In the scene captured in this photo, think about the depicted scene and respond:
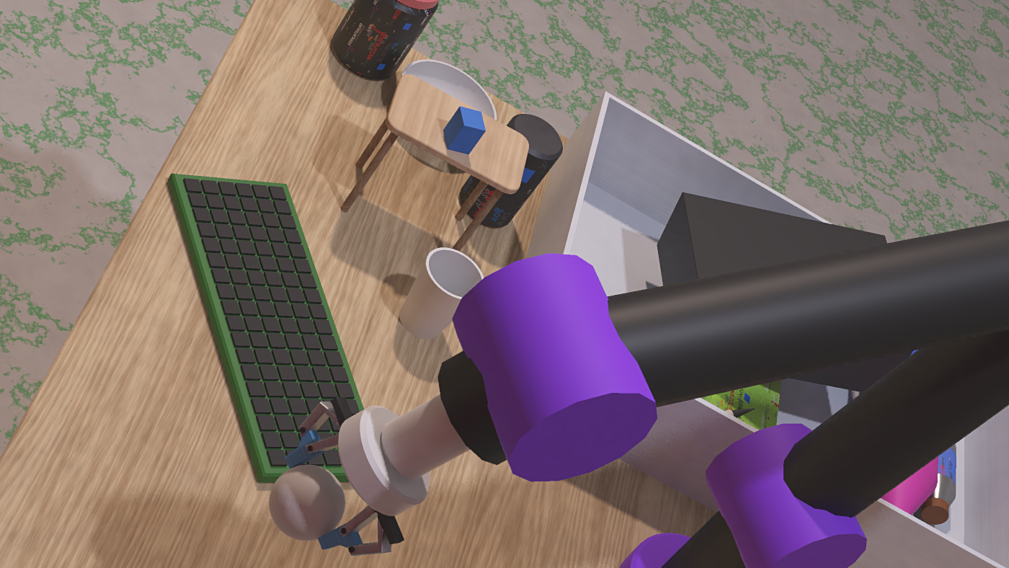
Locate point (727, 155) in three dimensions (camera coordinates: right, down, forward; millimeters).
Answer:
(456, -263, 3931)

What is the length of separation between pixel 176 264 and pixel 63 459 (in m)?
0.276

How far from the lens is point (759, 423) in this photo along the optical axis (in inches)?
81.19

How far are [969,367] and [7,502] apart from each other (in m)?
0.810

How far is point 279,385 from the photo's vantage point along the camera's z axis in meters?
1.793

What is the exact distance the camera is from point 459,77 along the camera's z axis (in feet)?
7.260

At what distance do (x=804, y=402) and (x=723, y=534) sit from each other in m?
0.457

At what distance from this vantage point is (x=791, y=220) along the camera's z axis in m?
2.150

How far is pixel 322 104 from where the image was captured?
211.4 centimetres

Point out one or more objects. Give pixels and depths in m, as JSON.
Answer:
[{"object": "cup", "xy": [438, 292], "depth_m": 1.898}, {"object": "ball", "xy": [307, 502], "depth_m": 1.408}]

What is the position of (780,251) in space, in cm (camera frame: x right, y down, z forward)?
(30.1, -3.5, 210.1)

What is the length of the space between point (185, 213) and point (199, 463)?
288mm

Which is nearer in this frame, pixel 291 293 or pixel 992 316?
pixel 992 316

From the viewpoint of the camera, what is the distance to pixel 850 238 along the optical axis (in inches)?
84.99

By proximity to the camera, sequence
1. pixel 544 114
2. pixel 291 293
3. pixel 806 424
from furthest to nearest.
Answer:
pixel 544 114 > pixel 806 424 > pixel 291 293

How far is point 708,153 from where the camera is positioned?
2208mm

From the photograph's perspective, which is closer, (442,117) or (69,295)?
(442,117)

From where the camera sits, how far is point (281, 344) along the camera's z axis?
182.8 centimetres
